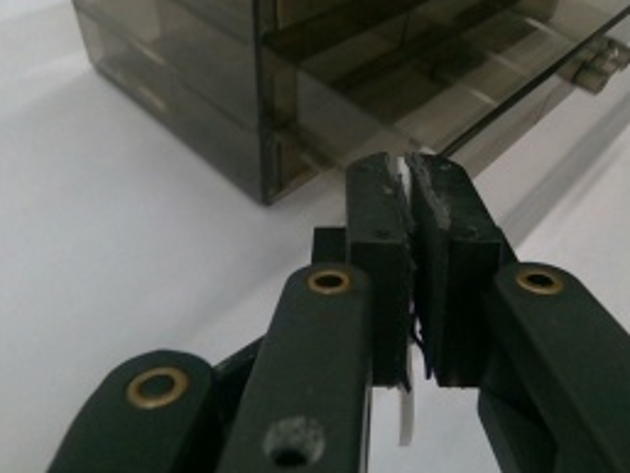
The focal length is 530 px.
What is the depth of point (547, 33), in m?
0.28
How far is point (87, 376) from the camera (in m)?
0.15
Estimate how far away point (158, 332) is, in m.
0.17
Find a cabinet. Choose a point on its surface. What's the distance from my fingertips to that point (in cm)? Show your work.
Where the fingertips would meet: pixel (393, 200), depth ≈ 11.2 cm
Cabinet: pixel (182, 8), depth ≈ 17.6 cm
Ahead = object depth - fingertip depth = 17.6 - 11.2 = 6.4 cm
Right of the fingertips ≈ -6.4 cm
Down from the fingertips ≈ -6.3 cm
Distance = sqrt(ahead^2 + right^2 + down^2) = sqrt(6.4^2 + (-6.4)^2 + (-6.3)^2) = 11.0 cm
